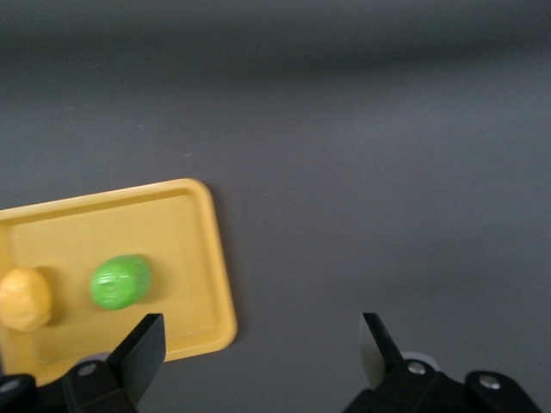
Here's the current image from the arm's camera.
Work out how far the spot at (157, 70) is from the camera's viewpoint. Answer: ~49.3 cm
Work out how far the spot at (89, 27) is from the camera's viewpoint. Answer: ~48.1 cm
Work out how far the spot at (189, 231) is from the camera's viewpoint. Answer: ~51.2 cm
Work out how far the spot at (334, 157) is from the camera's viewpoint. Answer: ~52.6 cm
Work out how far the spot at (224, 361) is from the camera's viewpoint. Answer: ~53.2 cm
Work out how far the spot at (331, 271) is from the camera's viewpoint. Answer: ~53.8 cm
